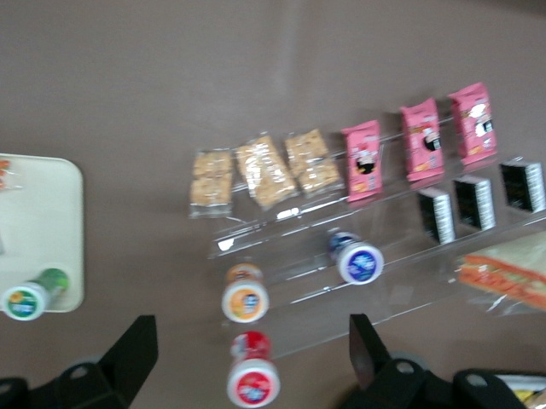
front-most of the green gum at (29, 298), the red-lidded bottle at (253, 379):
red-lidded bottle
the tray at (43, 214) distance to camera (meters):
0.545
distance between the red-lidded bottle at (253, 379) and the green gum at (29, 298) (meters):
0.362
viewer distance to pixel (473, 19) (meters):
0.566
